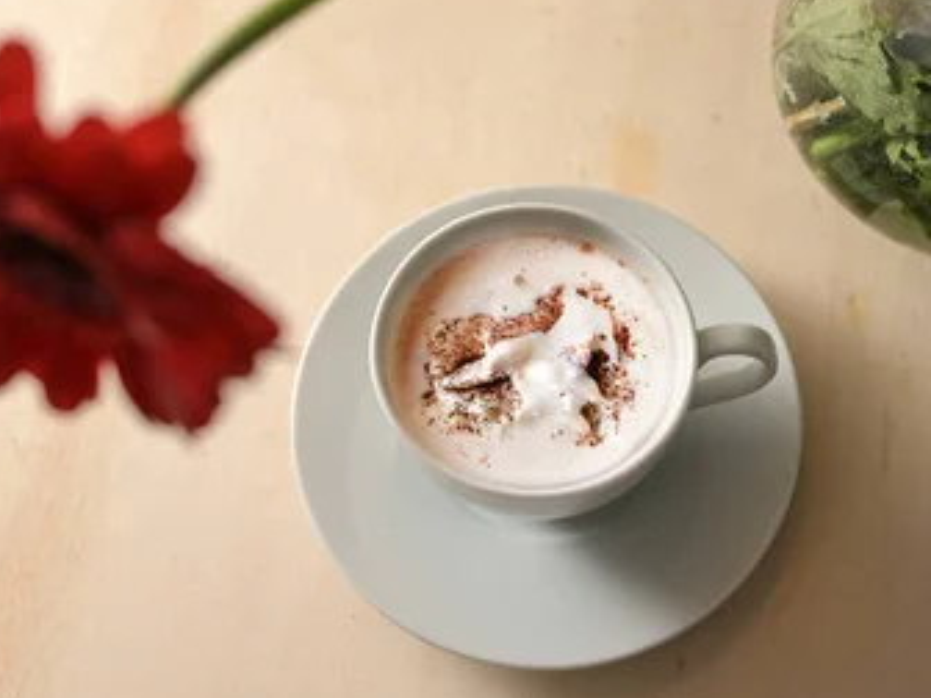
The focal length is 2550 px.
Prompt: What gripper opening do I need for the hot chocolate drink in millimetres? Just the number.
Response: 82

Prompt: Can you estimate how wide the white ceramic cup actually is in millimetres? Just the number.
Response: 89

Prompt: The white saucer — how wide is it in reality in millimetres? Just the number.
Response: 149

